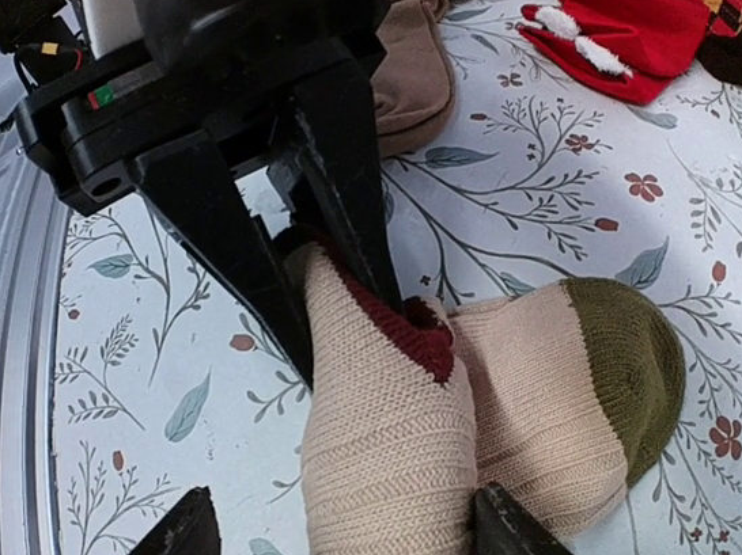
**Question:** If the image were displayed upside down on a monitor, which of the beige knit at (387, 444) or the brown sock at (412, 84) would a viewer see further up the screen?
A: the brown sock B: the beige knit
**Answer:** B

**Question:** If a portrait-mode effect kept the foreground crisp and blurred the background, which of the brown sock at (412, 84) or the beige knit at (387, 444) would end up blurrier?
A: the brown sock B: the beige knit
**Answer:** A

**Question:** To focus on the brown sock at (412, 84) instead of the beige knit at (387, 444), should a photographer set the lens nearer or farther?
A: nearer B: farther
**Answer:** B

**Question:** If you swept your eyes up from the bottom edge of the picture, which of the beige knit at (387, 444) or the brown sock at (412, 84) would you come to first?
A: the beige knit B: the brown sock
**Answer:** A

